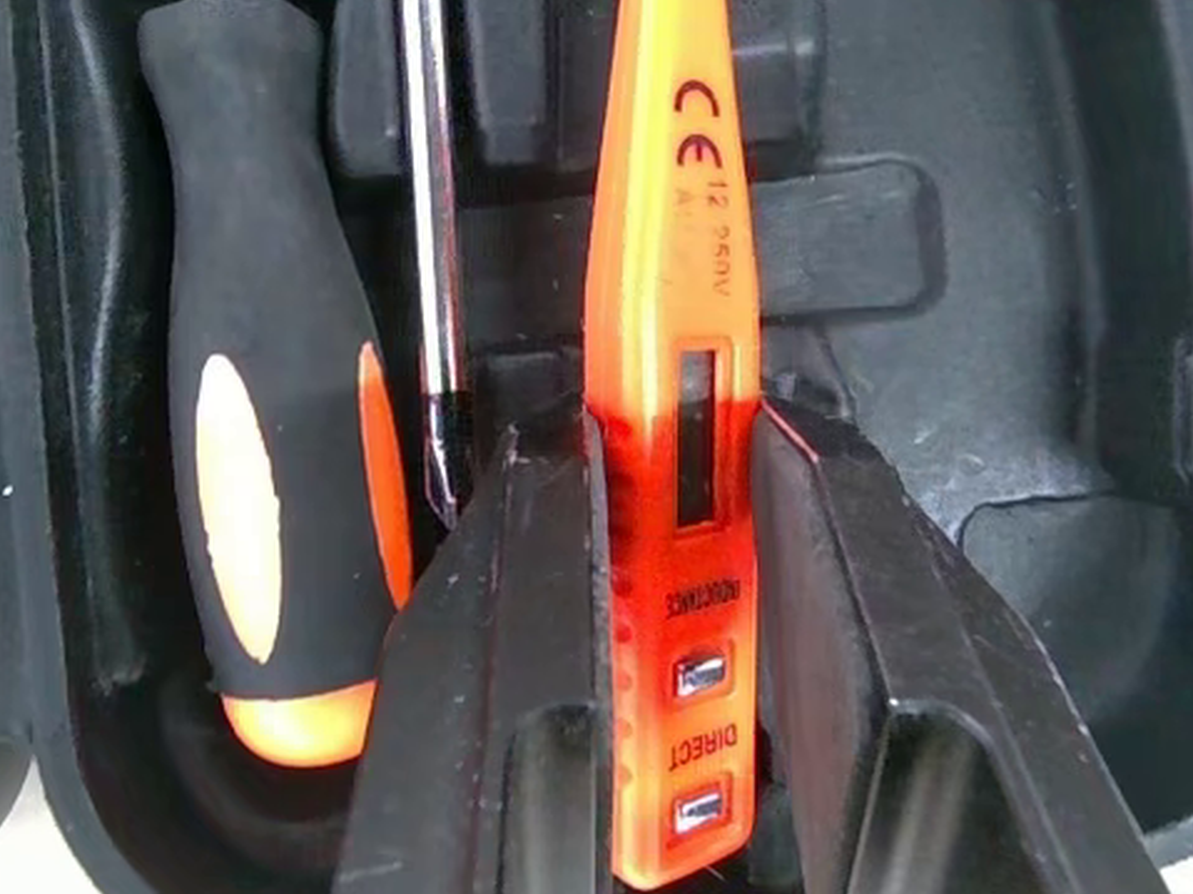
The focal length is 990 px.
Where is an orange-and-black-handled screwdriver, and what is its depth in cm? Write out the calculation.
Position in the image: (270, 504)
Endpoints: (172, 283), (352, 259)
Size in the image = sqrt((352 - 172)**2 + (283 - 259)**2) = 182 px
Actual size ~ 1.9 cm
Distance = focal length * actual size / size in the image = 990 * 1.9 / 182 = 10.3 cm
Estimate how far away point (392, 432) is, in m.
0.11
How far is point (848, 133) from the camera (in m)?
0.12
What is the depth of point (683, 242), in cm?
9.3
